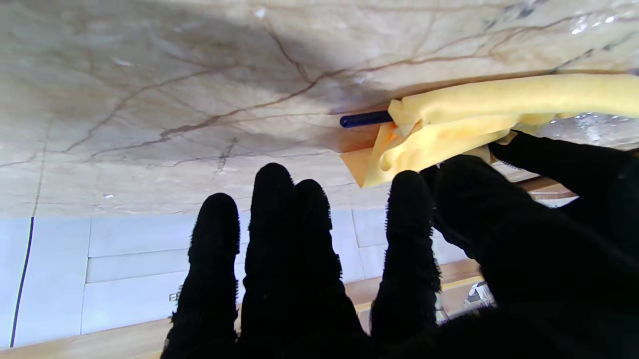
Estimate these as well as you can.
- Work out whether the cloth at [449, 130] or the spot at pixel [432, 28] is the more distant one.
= cloth at [449, 130]
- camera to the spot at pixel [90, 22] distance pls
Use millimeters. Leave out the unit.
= 76
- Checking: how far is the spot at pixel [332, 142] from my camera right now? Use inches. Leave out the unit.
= 6.9
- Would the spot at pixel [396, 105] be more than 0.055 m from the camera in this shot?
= Yes.
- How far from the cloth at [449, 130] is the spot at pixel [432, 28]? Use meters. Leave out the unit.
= 0.053
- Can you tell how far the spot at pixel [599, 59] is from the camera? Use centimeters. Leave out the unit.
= 11.9
